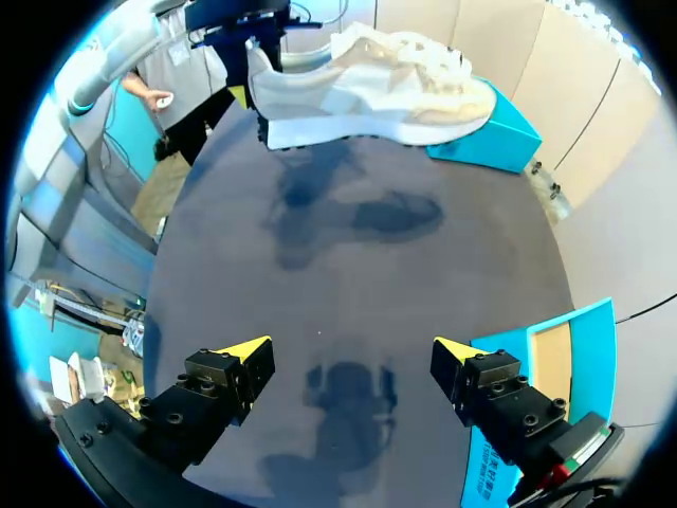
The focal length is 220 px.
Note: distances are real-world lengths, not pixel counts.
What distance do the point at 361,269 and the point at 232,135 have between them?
558mm

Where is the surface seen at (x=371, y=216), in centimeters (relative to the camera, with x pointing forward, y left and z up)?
(40.2, -3.4, 8.1)

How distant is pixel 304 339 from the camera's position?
1.044 feet

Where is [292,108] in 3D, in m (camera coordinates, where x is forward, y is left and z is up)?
(0.175, 0.059, 0.148)

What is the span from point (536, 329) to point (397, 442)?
0.312 meters

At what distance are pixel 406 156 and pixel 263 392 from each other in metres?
0.552

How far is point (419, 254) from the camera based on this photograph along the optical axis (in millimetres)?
374

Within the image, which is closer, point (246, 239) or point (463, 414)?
point (463, 414)

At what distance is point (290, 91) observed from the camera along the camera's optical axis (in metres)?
0.159

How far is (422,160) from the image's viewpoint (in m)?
0.466

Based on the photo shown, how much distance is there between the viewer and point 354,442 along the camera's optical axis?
0.836 feet

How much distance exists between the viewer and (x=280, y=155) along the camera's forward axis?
469 mm

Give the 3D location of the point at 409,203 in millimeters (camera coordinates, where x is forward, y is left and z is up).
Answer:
(415, -110, 110)

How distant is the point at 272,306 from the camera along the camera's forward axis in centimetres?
33.6

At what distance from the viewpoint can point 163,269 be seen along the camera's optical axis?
355mm

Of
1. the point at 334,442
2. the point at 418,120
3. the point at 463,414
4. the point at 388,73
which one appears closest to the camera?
the point at 463,414

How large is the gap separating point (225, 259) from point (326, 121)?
1.002 ft

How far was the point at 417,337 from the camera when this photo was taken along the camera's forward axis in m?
0.321

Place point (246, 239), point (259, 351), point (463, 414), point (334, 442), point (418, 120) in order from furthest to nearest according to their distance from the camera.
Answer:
1. point (246, 239)
2. point (334, 442)
3. point (418, 120)
4. point (259, 351)
5. point (463, 414)

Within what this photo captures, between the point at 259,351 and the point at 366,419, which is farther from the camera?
the point at 366,419

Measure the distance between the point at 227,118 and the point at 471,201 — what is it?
0.796 metres

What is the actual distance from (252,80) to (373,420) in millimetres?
460

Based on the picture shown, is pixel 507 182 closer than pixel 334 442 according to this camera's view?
No
